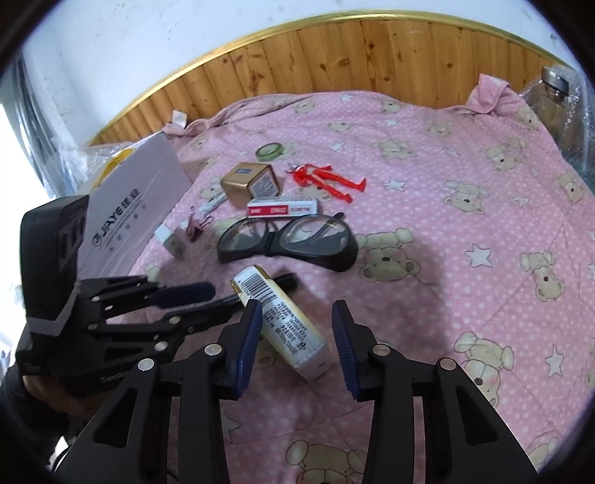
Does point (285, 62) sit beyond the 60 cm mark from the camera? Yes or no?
No.

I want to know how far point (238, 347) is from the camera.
Estimated at 7.9 cm.

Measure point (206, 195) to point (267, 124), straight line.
Best guess: 23.1 cm.

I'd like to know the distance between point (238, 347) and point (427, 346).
Best guess: 13.0 cm.

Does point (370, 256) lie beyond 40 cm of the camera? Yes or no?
No.

